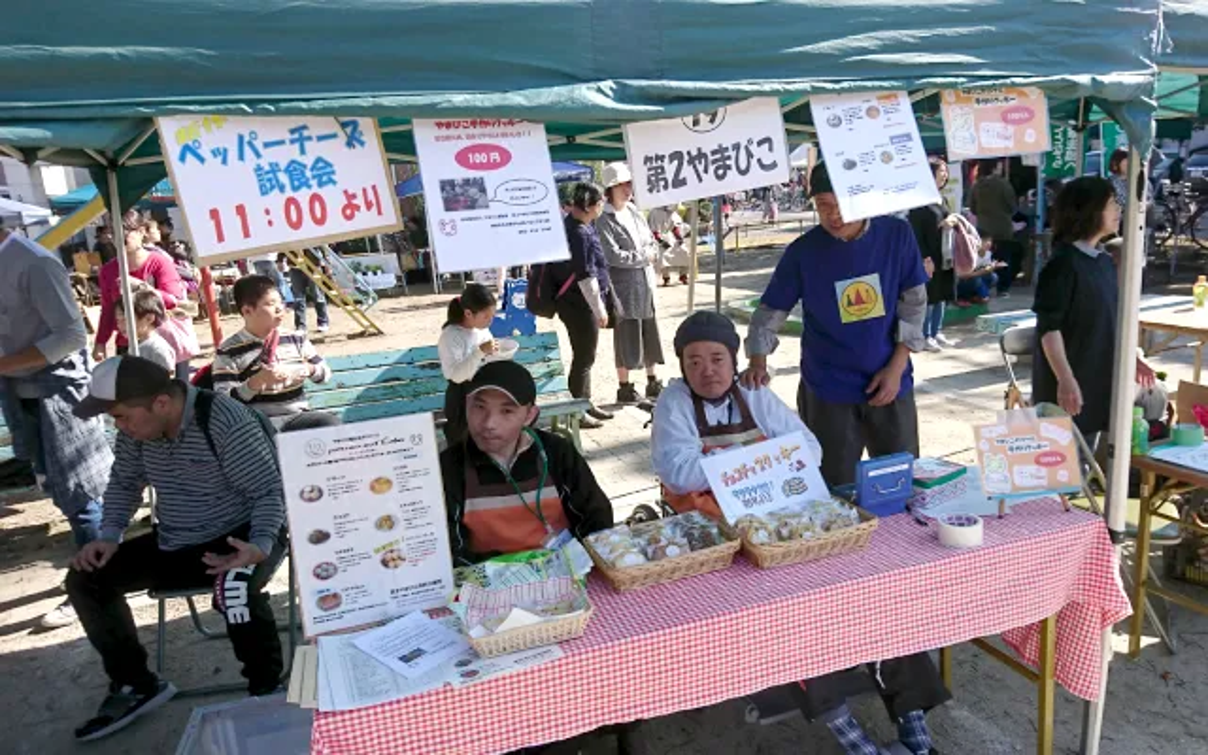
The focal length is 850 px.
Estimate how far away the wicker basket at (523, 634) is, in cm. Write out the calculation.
Opposite edges: (470, 644), (592, 617)
True size ≈ 29.5 cm
Size in the image = √((592 - 470)² + (644 - 617)²) = 125 px
Depth = focal length × true size / size in the image = 850 × 29.5 / 125 = 200.6 cm
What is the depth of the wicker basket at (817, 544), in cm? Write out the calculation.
Opposite edges: (741, 552), (878, 523)
True size ≈ 38.9 cm
Size in the image = √((878 - 741)² + (552 - 523)²) = 140 px
Depth = focal length × true size / size in the image = 850 × 38.9 / 140 = 236.2 cm
